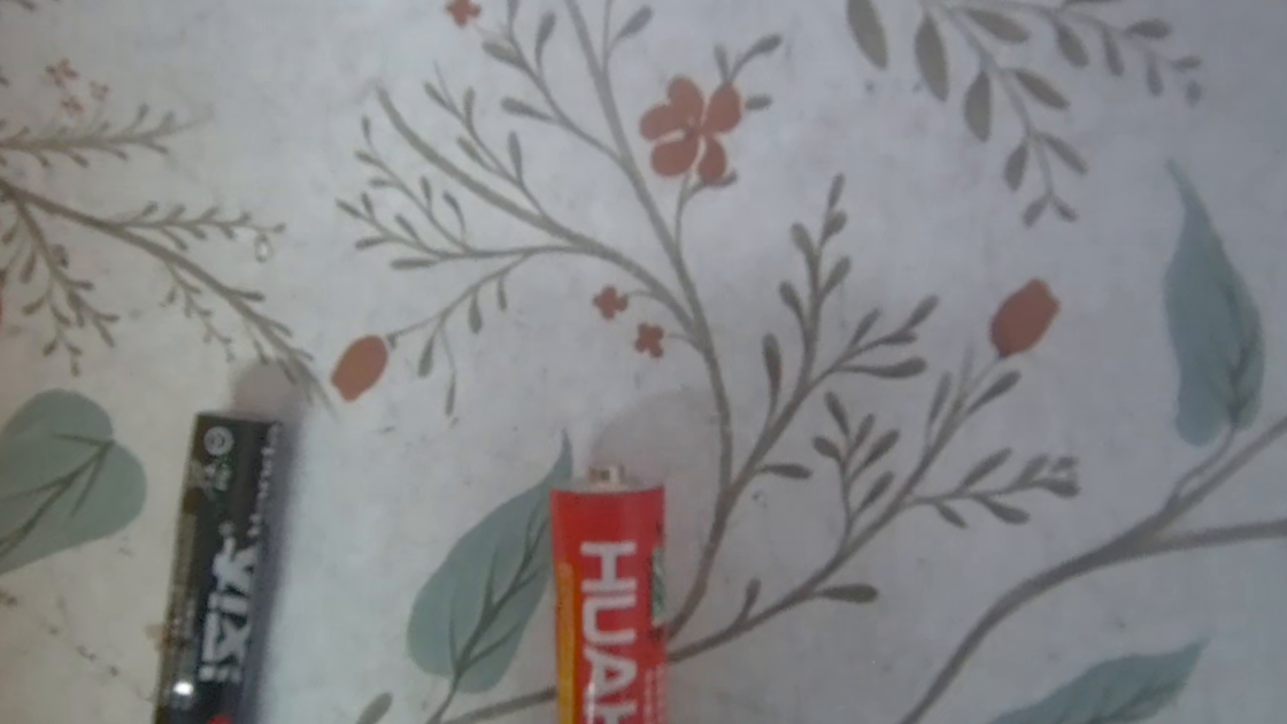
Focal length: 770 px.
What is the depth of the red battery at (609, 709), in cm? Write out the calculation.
Actual span ≈ 1.2 cm
Opposite edges: (560, 710), (665, 708)
Apparent span = √((665 - 560)² + (710 - 708)²) = 105 px
Distance = focal length × actual span / apparent span = 770 × 1.2 / 105 = 8.8 cm
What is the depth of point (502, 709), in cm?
9.9
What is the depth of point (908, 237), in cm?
9.9
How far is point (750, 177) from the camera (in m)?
0.10
